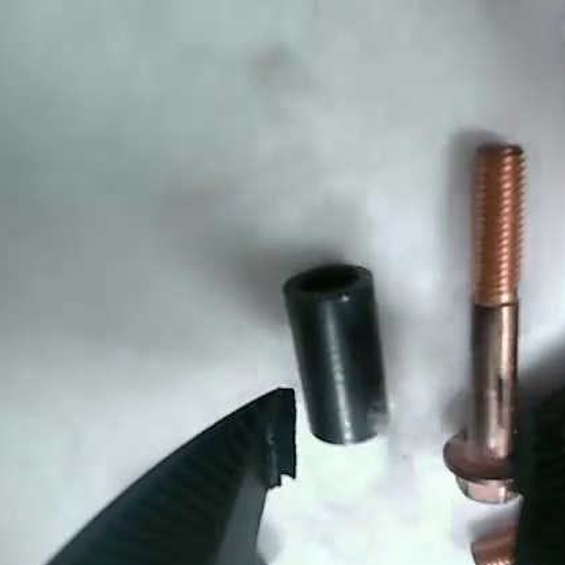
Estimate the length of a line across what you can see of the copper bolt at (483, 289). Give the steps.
Actual size ~ 7.5 cm
Edge pixels: (478, 501), (488, 143)
Size in the image = sqrt((488 - 478)**2 + (501 - 143)**2) = 358 px
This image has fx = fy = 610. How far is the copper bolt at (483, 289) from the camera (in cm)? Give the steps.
Distance = focal length * actual size / size in the image = 610 * 7.5 / 358 = 12.8 cm
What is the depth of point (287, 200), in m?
0.119
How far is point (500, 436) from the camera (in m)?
0.129
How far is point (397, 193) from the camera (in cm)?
11.8
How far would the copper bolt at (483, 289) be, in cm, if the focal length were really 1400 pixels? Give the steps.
Distance = focal length * actual size / size in the image = 1400 * 7.5 / 358 = 29.3 cm
